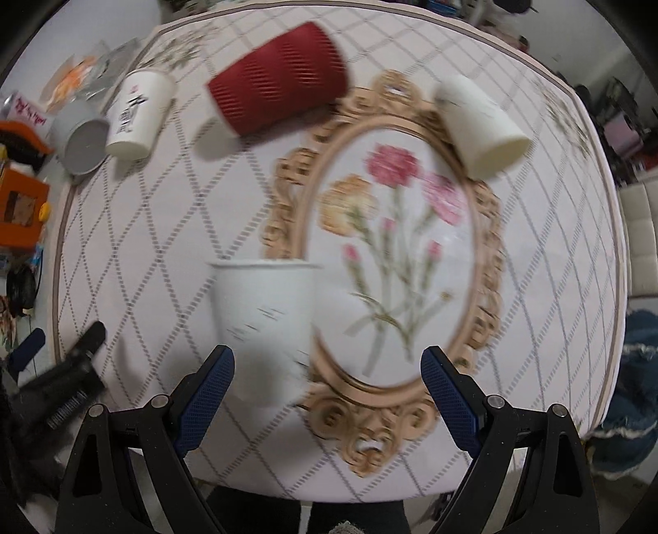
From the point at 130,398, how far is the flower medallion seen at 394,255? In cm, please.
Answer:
Approximately 29.4 cm.
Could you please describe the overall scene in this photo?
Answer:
A round table with a light, diamond-patterned covering is seen from above, with several cups on it and a floral design in an ornate golden frame printed on the surface. Two black gripper fingers with dark blue pads reach in from the bottom of the view. Assorted items, including something orange, are visible around the edges.
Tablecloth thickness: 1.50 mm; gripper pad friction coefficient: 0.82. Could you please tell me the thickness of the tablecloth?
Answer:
1.50 mm
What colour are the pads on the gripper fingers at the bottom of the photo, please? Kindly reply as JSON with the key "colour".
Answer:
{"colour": "dark blue"}
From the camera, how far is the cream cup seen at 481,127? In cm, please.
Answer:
Approximately 14.4 cm.
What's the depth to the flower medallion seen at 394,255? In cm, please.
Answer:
Approximately 19.2 cm.
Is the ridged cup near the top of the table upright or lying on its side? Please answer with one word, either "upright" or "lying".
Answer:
Lying
